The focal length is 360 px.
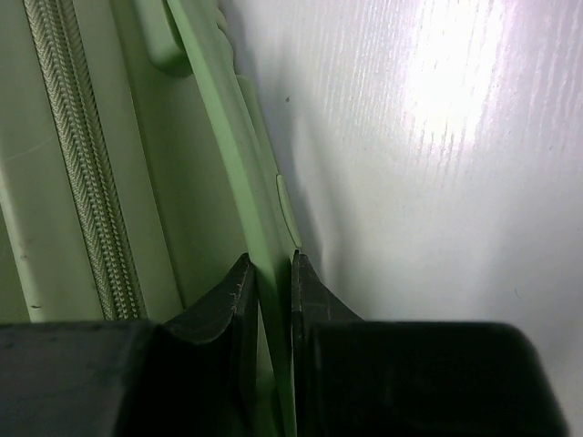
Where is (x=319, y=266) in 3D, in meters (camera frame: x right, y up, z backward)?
(0.014, -0.028, -0.210)

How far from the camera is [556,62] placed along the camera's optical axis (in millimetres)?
145

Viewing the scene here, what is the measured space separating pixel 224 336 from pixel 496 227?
14.4 centimetres

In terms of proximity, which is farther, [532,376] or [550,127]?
[550,127]

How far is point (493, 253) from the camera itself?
0.165 metres

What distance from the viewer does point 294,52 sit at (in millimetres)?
200

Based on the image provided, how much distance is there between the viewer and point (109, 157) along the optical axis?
0.466ft

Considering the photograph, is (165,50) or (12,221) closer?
(12,221)

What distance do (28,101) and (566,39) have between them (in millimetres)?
206

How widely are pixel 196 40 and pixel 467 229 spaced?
14.3cm

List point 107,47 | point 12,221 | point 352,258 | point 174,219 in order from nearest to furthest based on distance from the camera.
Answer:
point 12,221 < point 107,47 < point 174,219 < point 352,258

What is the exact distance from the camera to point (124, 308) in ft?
0.463

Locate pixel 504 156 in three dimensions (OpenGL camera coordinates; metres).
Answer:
(0.093, 0.028, -0.158)

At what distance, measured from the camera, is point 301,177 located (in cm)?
20.8

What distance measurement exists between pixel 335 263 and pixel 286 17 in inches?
5.59

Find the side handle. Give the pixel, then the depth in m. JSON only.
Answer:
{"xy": [260, 209], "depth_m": 0.125}

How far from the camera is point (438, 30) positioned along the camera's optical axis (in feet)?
0.539

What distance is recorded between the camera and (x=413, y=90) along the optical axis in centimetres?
17.3
